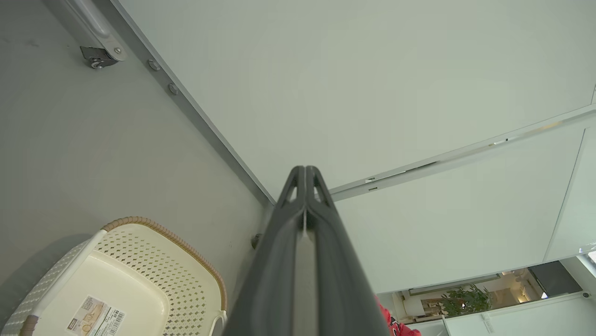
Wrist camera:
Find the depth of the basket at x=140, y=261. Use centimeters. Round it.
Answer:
42 centimeters
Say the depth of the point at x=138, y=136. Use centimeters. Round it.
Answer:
55 centimeters
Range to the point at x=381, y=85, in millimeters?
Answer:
630 millimeters
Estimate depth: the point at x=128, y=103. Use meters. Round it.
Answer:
0.55 meters
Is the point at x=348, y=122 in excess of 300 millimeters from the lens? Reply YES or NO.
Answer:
YES
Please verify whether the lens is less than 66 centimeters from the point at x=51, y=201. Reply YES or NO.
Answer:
YES
